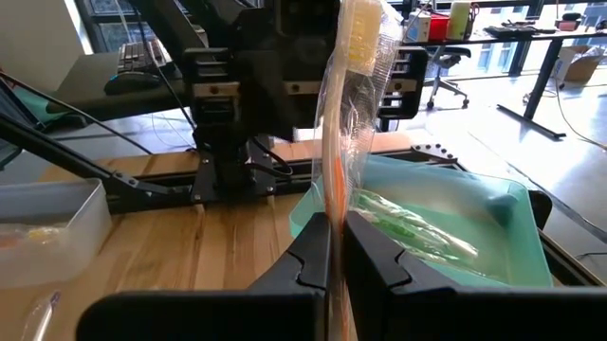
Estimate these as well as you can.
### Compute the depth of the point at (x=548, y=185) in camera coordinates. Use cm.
193.8 cm

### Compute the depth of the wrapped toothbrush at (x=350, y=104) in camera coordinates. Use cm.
10.9 cm

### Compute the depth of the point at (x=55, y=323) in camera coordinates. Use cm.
30.9 cm

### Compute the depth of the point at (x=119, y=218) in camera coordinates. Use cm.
44.8 cm

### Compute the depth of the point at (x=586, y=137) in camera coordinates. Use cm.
243.9 cm

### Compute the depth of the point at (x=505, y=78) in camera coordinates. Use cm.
369.2 cm

